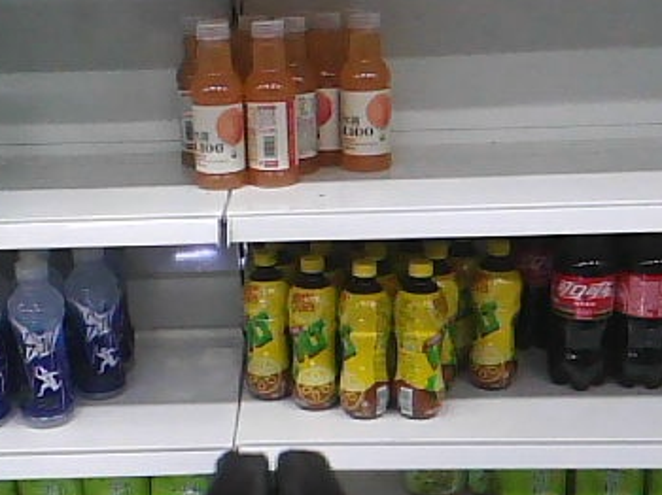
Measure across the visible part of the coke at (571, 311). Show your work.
Real span ≈ 7.4 cm
Opposite edges: (550, 311), (610, 313)
Span in pixels = √((610 − 550)² + (313 − 311)²) = 60 px
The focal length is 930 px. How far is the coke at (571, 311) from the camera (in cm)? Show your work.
Depth = focal length × real span / span in pixels = 930 × 7.4 / 60 = 114.7 cm
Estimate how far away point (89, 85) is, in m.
1.35
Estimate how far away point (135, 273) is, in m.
1.46
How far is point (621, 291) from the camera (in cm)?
121.1
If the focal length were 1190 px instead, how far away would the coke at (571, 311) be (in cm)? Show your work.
Depth = focal length × real span / span in pixels = 1190 × 7.4 / 60 = 146.8 cm
